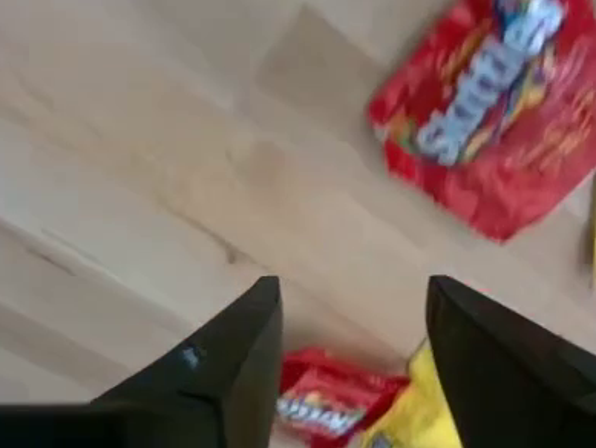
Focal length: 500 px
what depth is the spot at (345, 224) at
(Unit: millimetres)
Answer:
188 mm
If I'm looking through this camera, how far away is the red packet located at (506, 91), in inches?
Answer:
5.7 in
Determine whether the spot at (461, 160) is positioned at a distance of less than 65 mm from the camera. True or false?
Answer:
False
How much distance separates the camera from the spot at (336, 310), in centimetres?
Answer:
21.0 cm
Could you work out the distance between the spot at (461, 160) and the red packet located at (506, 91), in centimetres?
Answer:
2.6 cm
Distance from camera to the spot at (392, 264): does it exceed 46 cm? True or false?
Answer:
False
